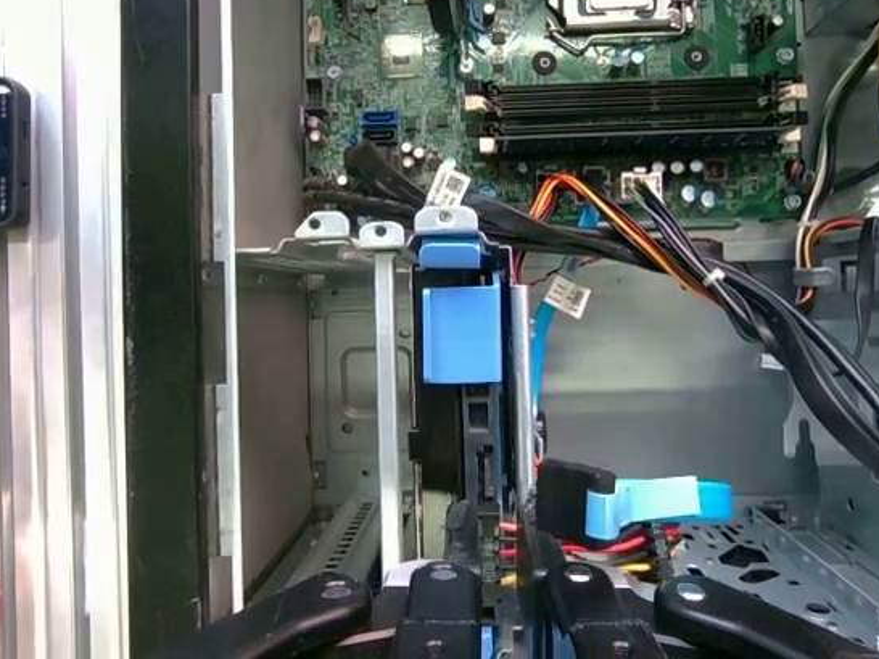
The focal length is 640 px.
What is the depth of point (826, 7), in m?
0.302
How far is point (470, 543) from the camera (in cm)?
13.8
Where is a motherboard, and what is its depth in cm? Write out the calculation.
Position in the image: (515, 34)
Opposite edges: (306, 52), (796, 52)
Span in pixels = 796 − 306 = 490 px
Actual span ≈ 24.2 cm
Depth = focal length × actual span / span in pixels = 640 × 24.2 / 490 = 31.6 cm
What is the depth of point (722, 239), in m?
0.320
